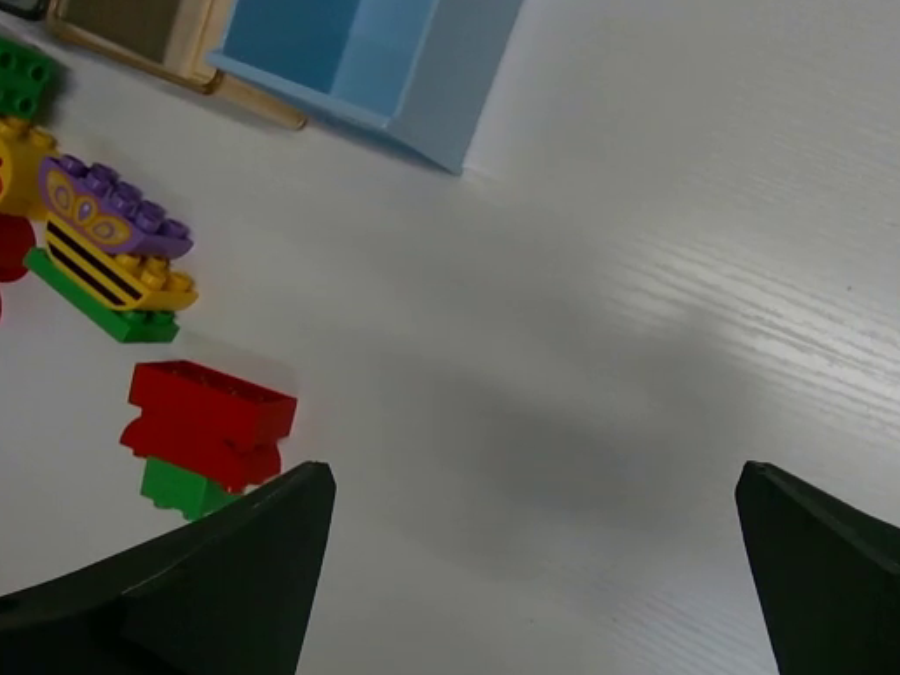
To protect a centred gripper from the red lego at [208, 422], on which side should a bumper pad go, left or right?
left
Which side should I shove the red lego at [208, 422] from, left or right, so it slides out of the frame across the closer side edge?
right
